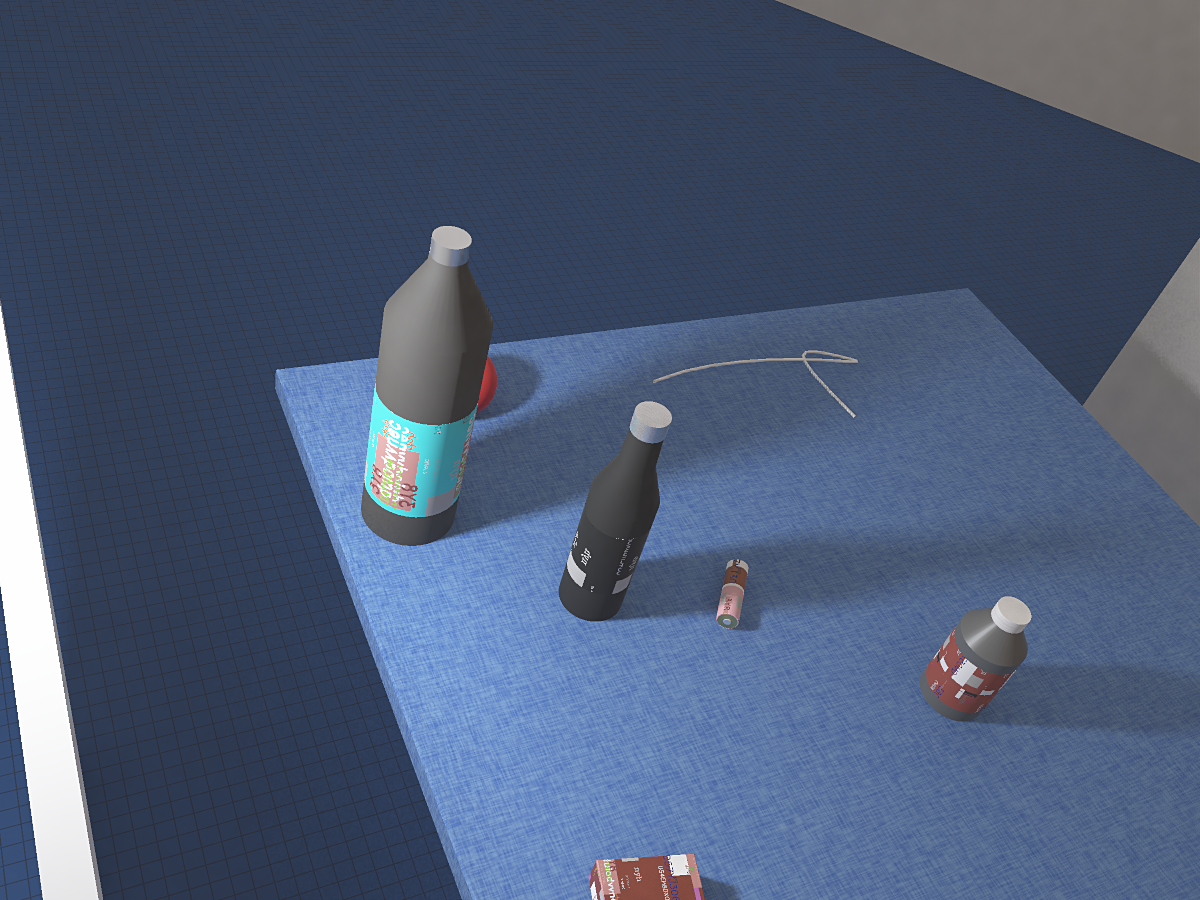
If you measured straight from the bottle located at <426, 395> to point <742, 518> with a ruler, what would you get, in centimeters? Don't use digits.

forty centimetres

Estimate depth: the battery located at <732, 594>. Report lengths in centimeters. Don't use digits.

one hundred seven centimetres

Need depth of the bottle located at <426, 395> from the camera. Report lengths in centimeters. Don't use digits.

ninety-two centimetres

